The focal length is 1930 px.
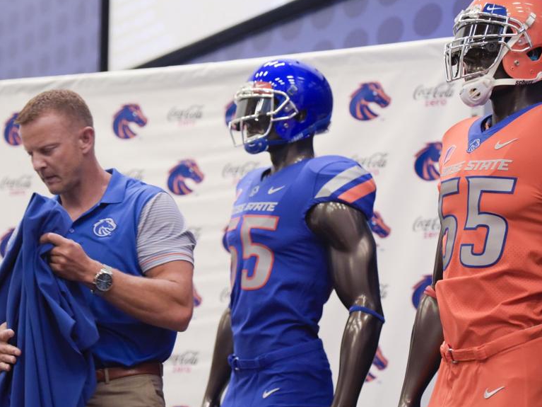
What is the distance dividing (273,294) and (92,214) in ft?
1.79

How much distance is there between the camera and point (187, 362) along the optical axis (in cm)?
766

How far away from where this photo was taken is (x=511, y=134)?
4.04 meters

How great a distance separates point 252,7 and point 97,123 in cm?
123

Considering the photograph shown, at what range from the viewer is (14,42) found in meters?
13.0

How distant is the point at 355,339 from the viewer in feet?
14.9

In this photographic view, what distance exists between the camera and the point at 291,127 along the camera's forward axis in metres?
5.13

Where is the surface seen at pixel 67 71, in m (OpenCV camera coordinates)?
(-1.26, -0.82, 11.92)

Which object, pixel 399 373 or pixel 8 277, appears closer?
pixel 8 277

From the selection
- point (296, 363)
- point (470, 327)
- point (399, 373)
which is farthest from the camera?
point (399, 373)

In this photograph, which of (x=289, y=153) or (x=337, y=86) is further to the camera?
(x=337, y=86)

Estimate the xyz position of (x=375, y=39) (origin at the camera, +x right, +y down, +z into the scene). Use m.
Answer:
(0.43, -0.68, 7.95)

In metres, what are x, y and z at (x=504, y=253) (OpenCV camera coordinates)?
(0.47, 0.10, 3.91)

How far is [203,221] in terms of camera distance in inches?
308

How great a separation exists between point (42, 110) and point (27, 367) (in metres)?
0.93

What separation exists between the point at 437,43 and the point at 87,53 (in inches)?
200

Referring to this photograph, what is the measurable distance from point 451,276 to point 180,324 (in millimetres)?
893

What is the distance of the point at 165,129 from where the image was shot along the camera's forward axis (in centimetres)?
803

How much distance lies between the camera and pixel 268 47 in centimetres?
897

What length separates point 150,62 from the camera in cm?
1016

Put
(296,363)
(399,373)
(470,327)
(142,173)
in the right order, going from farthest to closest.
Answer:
(142,173), (399,373), (296,363), (470,327)

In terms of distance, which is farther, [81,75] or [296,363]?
[81,75]

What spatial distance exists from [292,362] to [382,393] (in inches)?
84.8
